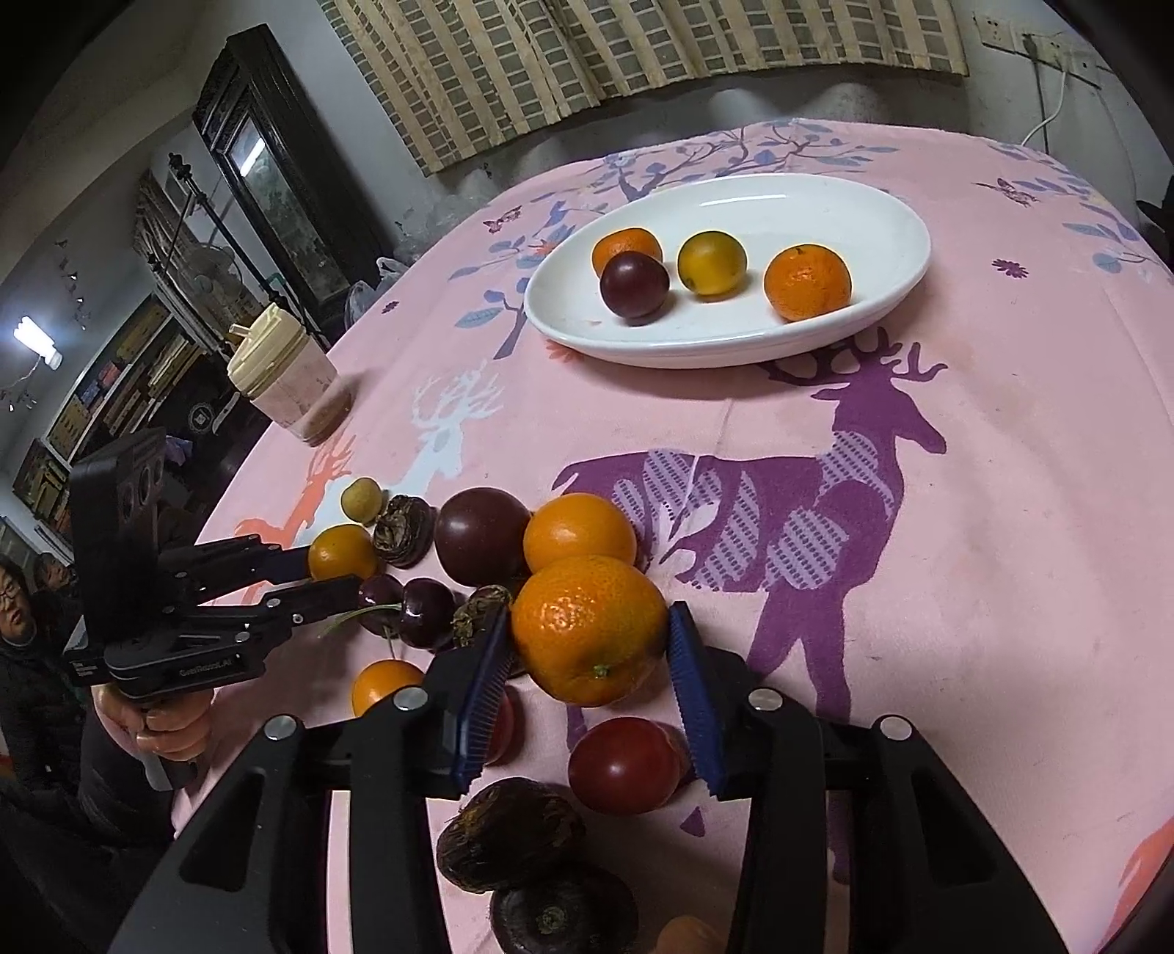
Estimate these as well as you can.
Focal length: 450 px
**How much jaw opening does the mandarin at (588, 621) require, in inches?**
It measures about 1.5 inches.

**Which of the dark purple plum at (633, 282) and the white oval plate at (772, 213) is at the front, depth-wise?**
The dark purple plum, I think.

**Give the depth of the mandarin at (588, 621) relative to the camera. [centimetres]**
The camera is 10.3 centimetres from the mandarin at (588, 621).

